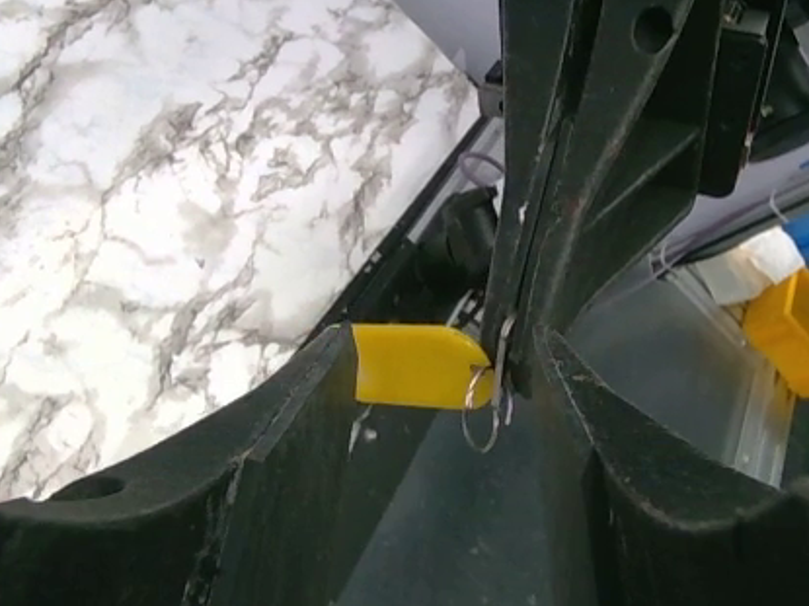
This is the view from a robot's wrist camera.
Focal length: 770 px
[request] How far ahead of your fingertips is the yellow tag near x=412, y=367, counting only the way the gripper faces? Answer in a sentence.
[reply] Depth-wise, along the approach, the yellow tag near x=412, y=367 lies in front of the fingers by 0.008 metres.
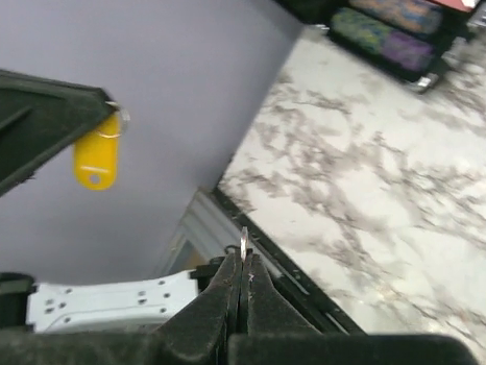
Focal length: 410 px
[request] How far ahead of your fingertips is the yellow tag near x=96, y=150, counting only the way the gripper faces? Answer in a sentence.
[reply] Depth-wise, along the approach, the yellow tag near x=96, y=150 lies in front of the fingers by 0.075 metres.
